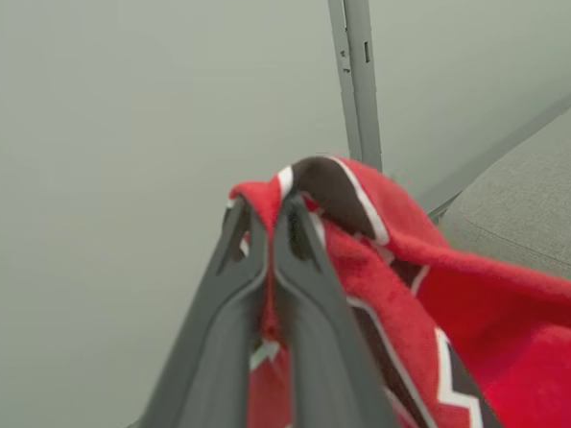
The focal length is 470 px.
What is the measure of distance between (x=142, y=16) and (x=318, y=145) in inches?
13.90

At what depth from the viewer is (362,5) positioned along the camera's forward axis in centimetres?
74.8

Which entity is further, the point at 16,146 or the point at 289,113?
the point at 289,113

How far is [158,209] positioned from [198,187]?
6.6cm

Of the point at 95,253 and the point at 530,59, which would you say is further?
the point at 530,59

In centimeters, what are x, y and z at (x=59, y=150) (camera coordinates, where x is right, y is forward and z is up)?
(-26.8, 53.3, 7.6)

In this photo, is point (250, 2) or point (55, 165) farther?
point (250, 2)

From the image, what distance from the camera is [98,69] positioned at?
52.6 centimetres

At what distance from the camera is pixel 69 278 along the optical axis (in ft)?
1.969

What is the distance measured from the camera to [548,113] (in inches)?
49.58

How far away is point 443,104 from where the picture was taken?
0.963 metres

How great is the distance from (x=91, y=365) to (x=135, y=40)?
17.89 inches

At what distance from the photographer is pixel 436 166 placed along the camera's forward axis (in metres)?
1.029

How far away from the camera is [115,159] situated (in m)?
0.581

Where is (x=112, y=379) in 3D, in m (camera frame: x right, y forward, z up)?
(-0.257, 0.700, -0.247)

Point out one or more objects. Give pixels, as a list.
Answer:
- red cloth [504, 364]

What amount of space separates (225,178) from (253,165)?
53mm

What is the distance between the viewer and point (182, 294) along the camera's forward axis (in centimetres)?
72.2
